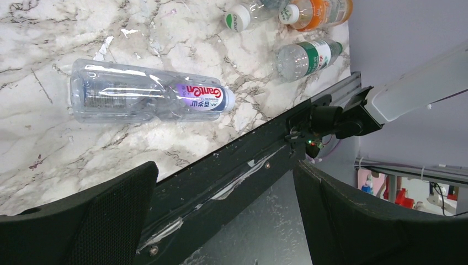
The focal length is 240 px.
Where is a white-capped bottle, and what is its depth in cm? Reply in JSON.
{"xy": [126, 94], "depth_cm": 21.7}
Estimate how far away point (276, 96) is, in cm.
45.5
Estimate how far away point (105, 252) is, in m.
0.090
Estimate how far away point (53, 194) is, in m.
0.224
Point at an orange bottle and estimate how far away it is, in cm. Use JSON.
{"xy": [309, 15], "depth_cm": 40.8}
